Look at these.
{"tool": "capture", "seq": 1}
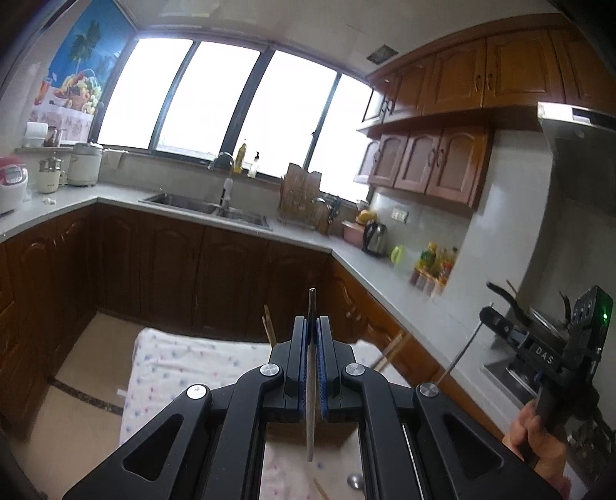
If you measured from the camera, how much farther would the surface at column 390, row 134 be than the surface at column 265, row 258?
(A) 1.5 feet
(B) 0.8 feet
B
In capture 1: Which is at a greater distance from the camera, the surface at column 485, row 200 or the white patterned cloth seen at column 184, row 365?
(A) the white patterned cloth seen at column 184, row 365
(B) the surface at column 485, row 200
B
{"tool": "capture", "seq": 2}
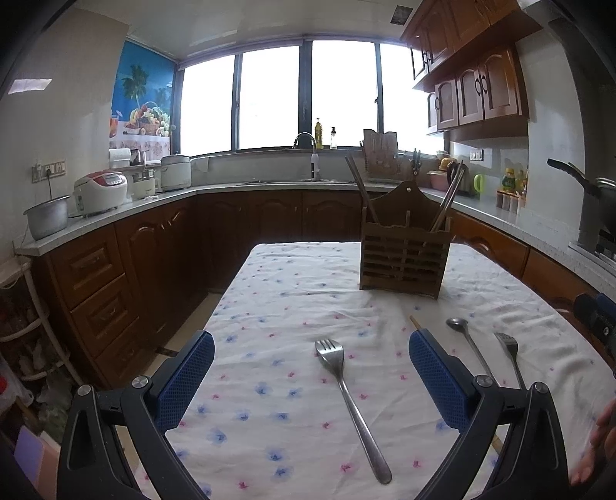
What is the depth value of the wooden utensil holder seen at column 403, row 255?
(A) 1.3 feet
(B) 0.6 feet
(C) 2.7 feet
A
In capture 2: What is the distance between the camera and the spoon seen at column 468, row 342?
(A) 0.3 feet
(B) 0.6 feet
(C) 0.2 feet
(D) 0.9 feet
D
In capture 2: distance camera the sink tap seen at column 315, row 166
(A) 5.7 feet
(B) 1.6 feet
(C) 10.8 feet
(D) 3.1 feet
A
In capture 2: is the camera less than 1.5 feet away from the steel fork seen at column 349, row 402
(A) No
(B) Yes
B
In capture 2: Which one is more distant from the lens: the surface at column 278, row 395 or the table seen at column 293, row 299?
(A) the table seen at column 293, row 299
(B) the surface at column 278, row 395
A
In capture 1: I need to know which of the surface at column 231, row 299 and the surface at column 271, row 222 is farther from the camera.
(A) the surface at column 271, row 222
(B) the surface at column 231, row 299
A
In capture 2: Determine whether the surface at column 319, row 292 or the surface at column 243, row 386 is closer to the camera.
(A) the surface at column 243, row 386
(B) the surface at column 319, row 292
A
